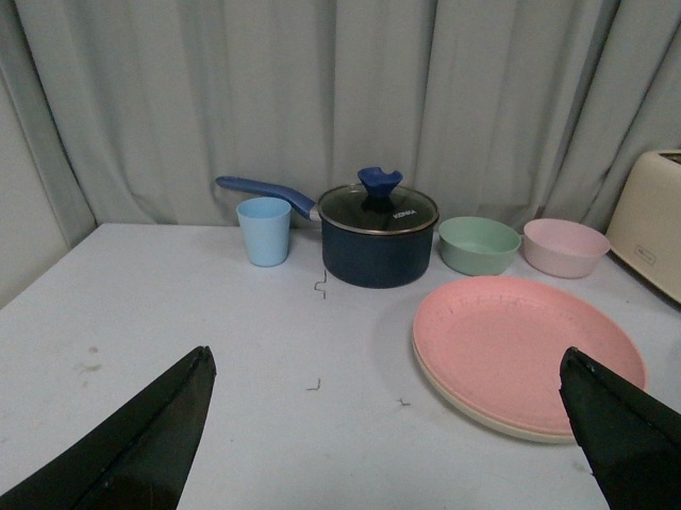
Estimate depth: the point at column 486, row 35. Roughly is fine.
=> 53 centimetres
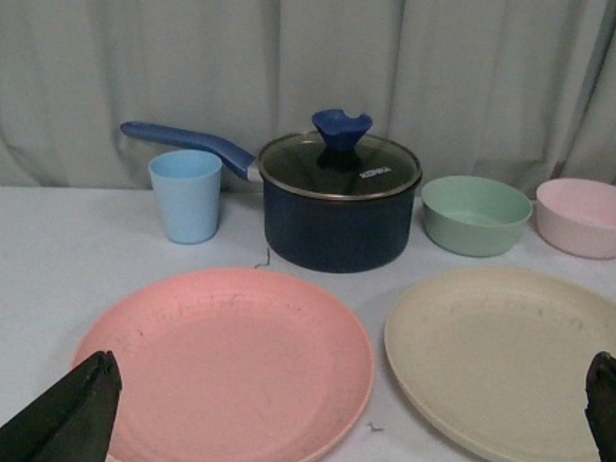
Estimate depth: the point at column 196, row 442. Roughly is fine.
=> 39 centimetres
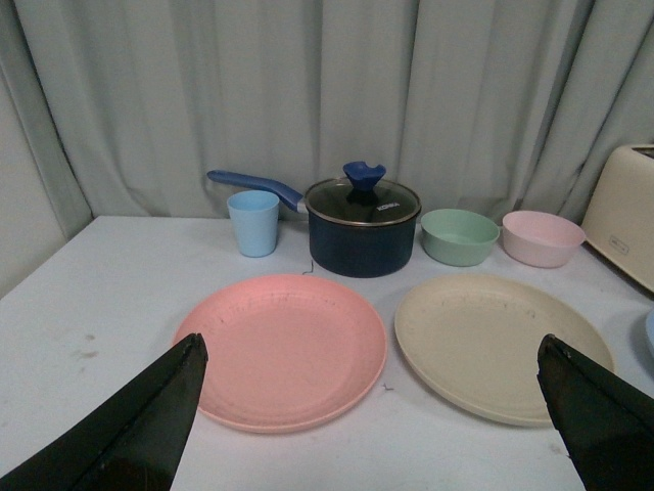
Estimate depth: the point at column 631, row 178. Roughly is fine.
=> 58 centimetres
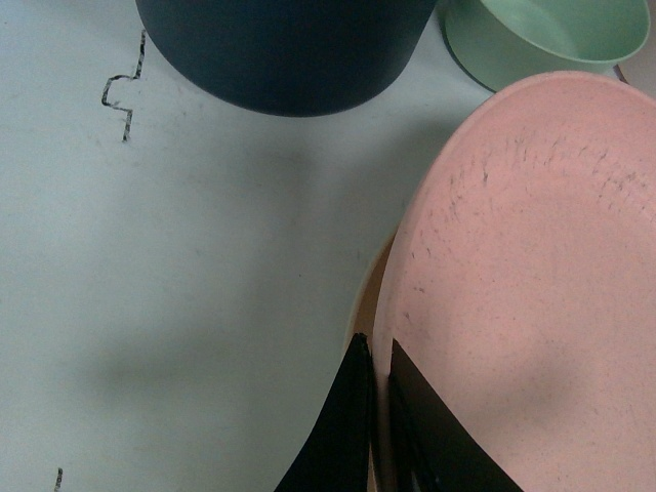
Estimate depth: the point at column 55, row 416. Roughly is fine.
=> 15 centimetres
